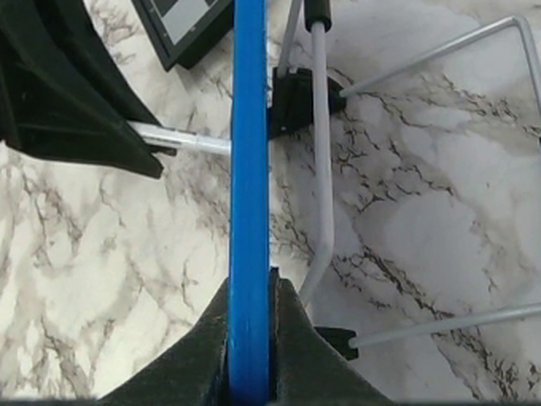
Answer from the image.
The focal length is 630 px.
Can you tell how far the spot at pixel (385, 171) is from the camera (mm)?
Estimated at 325 millimetres.
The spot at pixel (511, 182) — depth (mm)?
I'd estimate 282 millimetres.
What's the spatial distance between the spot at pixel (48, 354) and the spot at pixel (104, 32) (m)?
I get 0.28 metres.
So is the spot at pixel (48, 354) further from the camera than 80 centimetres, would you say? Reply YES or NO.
NO
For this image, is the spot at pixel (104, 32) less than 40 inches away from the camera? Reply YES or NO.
YES
